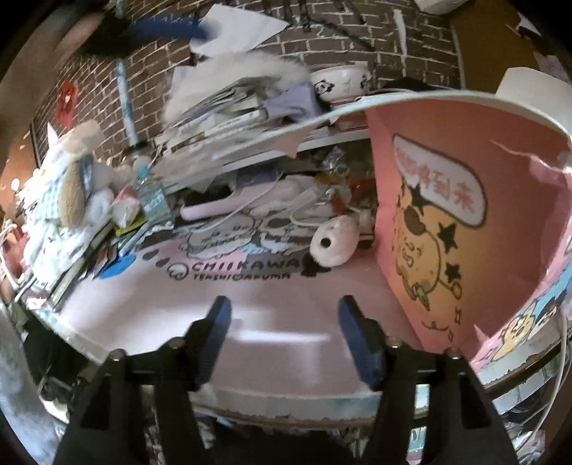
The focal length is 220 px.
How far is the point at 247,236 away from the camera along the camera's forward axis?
273 millimetres

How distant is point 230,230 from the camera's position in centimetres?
29.2

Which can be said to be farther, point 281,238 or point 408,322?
point 281,238

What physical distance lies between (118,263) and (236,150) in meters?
0.263

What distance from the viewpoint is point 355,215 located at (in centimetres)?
26.7

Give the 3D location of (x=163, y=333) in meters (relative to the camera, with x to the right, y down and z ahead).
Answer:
(-0.109, 0.081, 0.162)

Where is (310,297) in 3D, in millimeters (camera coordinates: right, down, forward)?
(21, 45, 176)

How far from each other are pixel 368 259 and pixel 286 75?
0.443m

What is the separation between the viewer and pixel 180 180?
0.364 metres

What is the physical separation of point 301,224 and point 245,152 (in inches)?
6.26

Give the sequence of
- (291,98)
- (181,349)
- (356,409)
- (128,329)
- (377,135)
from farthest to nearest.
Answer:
(291,98) > (128,329) > (377,135) > (356,409) > (181,349)

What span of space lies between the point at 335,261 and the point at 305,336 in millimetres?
70

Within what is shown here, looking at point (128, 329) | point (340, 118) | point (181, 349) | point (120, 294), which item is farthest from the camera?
point (340, 118)

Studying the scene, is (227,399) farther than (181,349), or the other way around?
(227,399)

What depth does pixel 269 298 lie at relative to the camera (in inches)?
7.20

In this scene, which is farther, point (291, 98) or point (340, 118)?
point (291, 98)

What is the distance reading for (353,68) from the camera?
0.268 metres

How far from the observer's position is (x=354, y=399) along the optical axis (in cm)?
10.2

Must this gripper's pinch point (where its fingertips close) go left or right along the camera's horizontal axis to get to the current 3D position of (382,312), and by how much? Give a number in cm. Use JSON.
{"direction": "right", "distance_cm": 7.2}

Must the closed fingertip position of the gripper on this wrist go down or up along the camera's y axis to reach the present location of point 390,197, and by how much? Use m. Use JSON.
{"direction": "up", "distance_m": 0.070}

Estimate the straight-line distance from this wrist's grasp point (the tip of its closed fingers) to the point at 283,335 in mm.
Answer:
37

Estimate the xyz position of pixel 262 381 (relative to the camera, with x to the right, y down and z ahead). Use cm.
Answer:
(-1.5, 9.0, 12.2)

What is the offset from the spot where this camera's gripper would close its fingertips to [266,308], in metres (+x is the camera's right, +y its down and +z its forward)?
(-0.017, 0.017, 0.045)

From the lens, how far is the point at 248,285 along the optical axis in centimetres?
20.0

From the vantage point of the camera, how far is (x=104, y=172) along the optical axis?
0.973 feet

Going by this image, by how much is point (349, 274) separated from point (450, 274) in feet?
0.360

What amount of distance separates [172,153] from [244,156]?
8.42 inches
